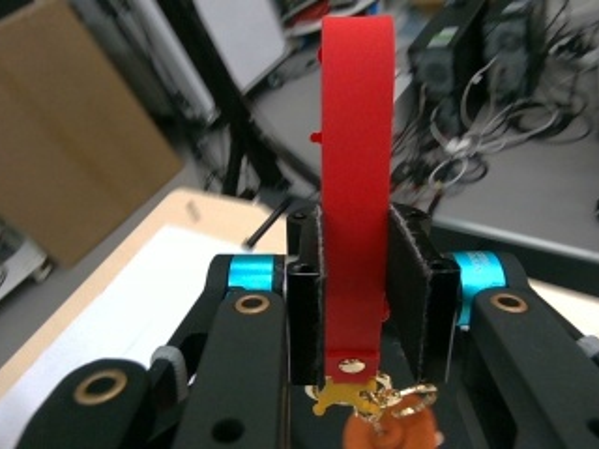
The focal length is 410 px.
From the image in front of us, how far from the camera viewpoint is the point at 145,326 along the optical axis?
512 millimetres

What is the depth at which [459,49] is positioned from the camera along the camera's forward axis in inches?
53.50

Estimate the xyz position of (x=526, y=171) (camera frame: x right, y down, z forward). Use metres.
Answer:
(0.731, -0.172, 1.279)

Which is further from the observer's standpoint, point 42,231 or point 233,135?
point 42,231

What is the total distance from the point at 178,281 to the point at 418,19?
232.3cm

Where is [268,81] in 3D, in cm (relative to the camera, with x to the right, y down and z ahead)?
(-18.9, -88.9, 252.7)

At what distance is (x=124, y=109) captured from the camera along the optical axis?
6.055ft

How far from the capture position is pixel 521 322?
63mm

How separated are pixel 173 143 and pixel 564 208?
1.96 m

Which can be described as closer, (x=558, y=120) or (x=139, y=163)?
(x=558, y=120)

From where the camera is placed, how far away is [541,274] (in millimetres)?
181

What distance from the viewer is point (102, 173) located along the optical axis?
72.01 inches

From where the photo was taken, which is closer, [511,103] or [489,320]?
[489,320]

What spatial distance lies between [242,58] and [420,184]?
1.39 meters

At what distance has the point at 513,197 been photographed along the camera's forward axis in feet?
4.02

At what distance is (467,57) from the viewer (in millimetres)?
1416

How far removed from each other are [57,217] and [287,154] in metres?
1.03

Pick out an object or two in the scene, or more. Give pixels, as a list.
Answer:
- red strap (356, 169)
